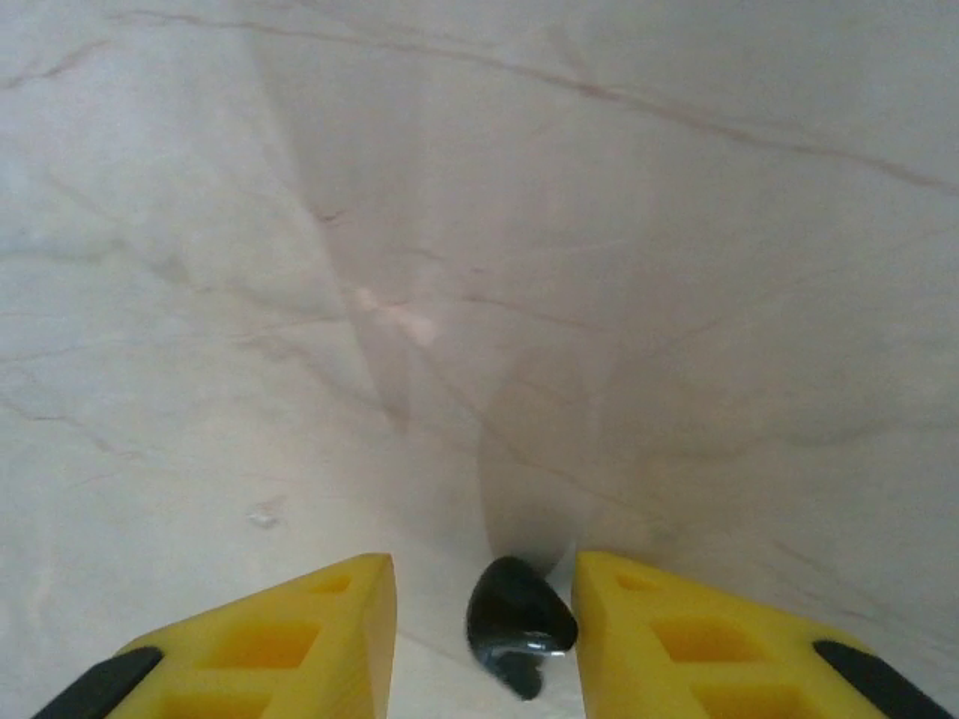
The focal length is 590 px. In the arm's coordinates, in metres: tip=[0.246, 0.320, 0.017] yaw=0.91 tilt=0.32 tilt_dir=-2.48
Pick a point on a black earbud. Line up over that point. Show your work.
Black earbud: at (517, 617)
Going straight down, the gripper lands at: (481, 583)
Error right in the image ≈ 0.007 m
Error up in the image ≈ 0.001 m
Image right, in the arm's axes = (cos(yaw), sin(yaw)) = (cos(0.91), sin(0.91)) = (0.614, 0.790)
Image up, in the arm's axes = (-sin(yaw), cos(yaw)) = (-0.790, 0.614)
Move = error right × image right + error up × image up = 0.007 × (0.614, 0.790) + 0.001 × (-0.790, 0.614) = (0.004, 0.006) m
Target = tip + move = (0.246, 0.320) + (0.004, 0.006) = (0.250, 0.326) m
Length of the move = √(0.004² + 0.006²) = 0.007 m
Lined up before moving (within 0.02 m)? 0.007 < 0.02, so yes
